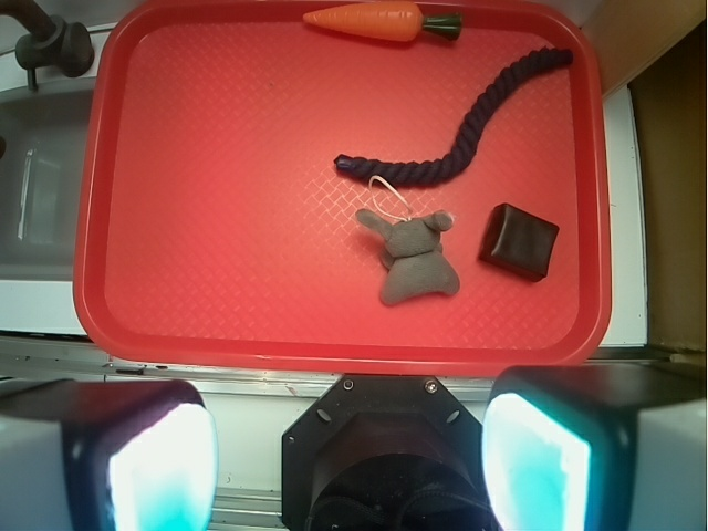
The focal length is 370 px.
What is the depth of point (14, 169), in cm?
30.4
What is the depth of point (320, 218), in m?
0.289
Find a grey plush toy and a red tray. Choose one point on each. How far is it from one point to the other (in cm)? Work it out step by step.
Grey plush toy: at (414, 260), depth ≈ 26.1 cm
Red tray: at (225, 253), depth ≈ 28.9 cm
Offset in the image plane ≈ 14.4 cm
Depth offset = 28.9 − 26.1 = 2.8 cm
Straight-line distance = √(offset in the image plane² + depth offset²) = √(14.4² + 2.8²) = 14.7 cm
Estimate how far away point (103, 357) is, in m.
0.291
